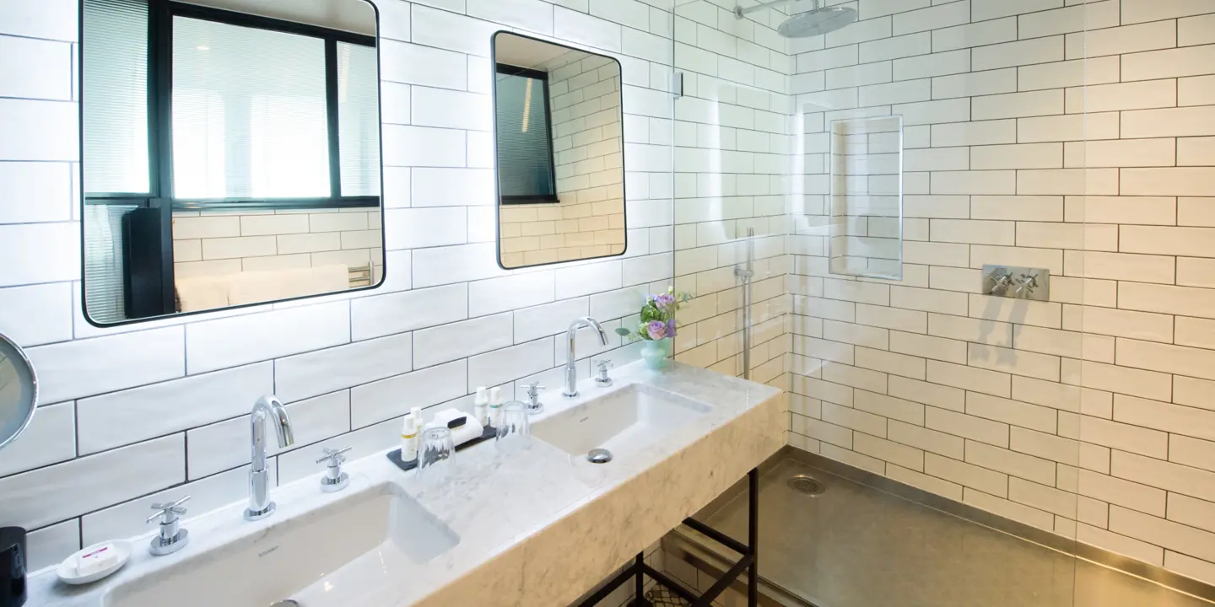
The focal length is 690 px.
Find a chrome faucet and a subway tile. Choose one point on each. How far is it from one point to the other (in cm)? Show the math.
Chrome faucet: pixel (260, 453), depth ≈ 95.0 cm
Subway tile: pixel (176, 418), depth ≈ 94.4 cm
Gap across the image ≈ 12.3 cm
Depth gap = 95.0 - 94.4 = 0.6 cm
Distance = sqrt(gap across the image^2 + depth gap^2) = sqrt(12.3^2 + 0.6^2) = 12.3 cm
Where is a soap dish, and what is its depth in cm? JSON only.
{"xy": [104, 573], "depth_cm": 83.0}
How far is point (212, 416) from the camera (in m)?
0.973
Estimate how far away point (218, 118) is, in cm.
96.1
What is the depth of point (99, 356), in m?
0.887
